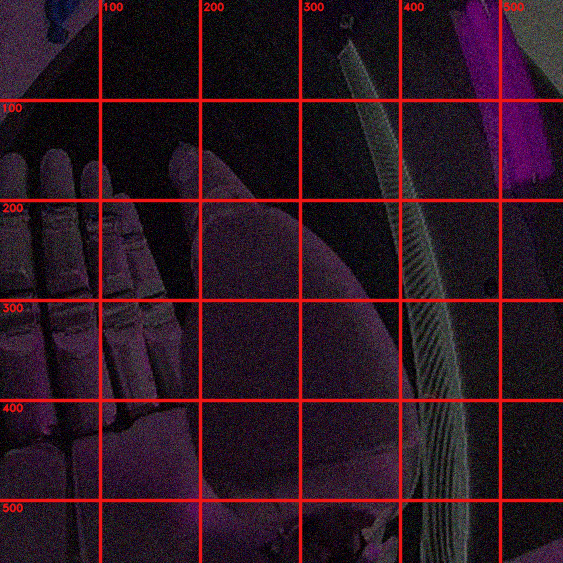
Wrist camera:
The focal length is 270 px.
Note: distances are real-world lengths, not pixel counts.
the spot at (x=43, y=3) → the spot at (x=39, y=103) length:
14.6 cm
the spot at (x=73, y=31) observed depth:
21.8 cm
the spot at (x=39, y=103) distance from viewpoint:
22.7 cm
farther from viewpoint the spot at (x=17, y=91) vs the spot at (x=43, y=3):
The spot at (x=17, y=91)
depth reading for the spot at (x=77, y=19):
21.2 cm
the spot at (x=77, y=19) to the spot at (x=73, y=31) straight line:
1.5 cm
